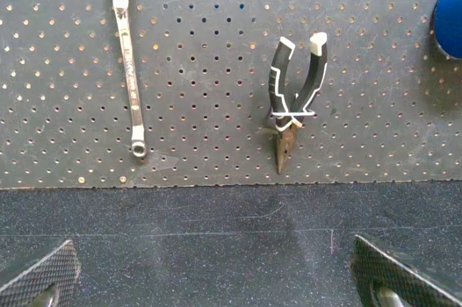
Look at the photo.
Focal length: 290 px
1. Locate a wrench and estimate the distance from the camera (m).
130,74, 0.302 meters
2. Relative to the hand, does the pegboard at pixel 20,123 fall on the left or right?
Should be left.
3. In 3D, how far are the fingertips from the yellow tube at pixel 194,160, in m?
There isn't a yellow tube in this view.
